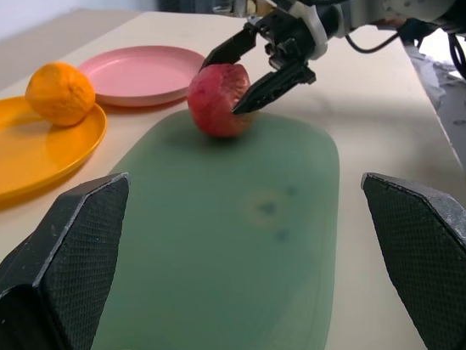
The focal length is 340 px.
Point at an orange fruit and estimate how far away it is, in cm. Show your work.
Location: (59, 93)
Opposite edges: (42, 116), (78, 71)
Size in the image = sqrt((78 - 42)**2 + (116 - 71)**2) = 58 px
Actual size ~ 6.4 cm
Depth = focal length * actual size / size in the image = 340 * 6.4 / 58 = 37.5 cm
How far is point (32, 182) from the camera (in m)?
0.294
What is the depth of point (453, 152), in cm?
33.9
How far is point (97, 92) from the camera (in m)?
0.425
